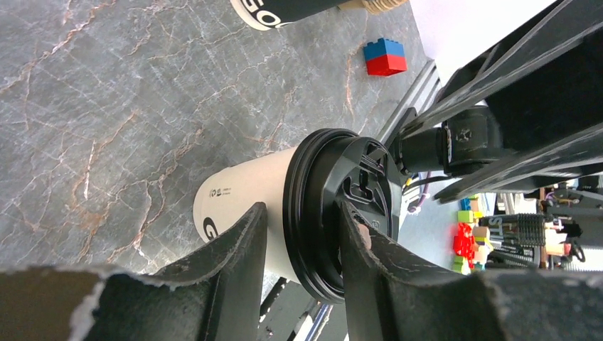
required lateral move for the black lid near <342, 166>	Right.
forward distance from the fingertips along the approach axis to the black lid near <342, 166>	0.4 in.
